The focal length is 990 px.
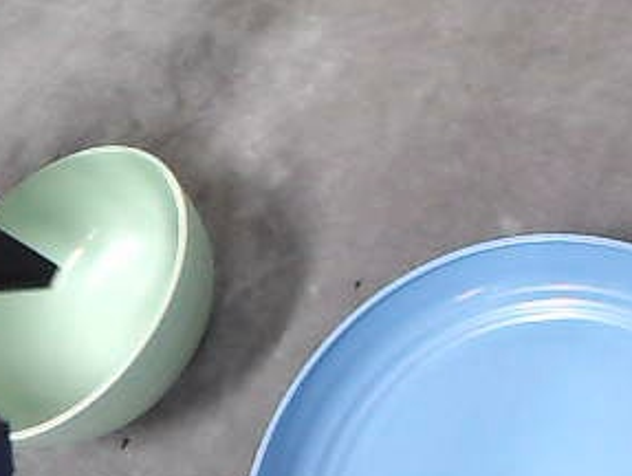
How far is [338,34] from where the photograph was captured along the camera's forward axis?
496mm

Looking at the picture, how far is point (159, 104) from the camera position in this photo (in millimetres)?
539

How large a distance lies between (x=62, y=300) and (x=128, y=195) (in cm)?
6.4

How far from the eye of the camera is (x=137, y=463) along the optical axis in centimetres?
42.6

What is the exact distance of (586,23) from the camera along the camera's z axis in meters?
0.42

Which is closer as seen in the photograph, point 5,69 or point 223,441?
point 223,441

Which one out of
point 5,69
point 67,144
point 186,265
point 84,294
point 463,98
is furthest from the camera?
point 5,69

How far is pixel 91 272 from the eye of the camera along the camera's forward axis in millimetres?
494

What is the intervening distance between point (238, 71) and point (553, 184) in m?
0.20

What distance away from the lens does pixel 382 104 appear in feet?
1.50

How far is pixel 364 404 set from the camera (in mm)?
368

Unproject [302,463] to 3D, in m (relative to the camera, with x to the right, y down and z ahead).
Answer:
(-0.005, 0.082, 0.363)

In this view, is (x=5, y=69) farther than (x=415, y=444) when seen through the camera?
Yes

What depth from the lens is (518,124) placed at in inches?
16.20

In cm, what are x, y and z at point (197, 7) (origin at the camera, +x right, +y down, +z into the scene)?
(-6.8, -13.1, 56.6)

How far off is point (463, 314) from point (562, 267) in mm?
41

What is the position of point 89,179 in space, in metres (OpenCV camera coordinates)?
(-0.106, -0.028, 0.472)

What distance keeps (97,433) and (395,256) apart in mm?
138

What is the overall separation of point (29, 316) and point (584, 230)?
0.27 m

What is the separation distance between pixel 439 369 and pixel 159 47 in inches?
11.30

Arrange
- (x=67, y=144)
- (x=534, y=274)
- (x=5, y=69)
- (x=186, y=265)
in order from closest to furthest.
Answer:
(x=534, y=274) < (x=186, y=265) < (x=67, y=144) < (x=5, y=69)

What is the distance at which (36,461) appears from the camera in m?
0.46

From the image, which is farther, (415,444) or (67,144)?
(67,144)
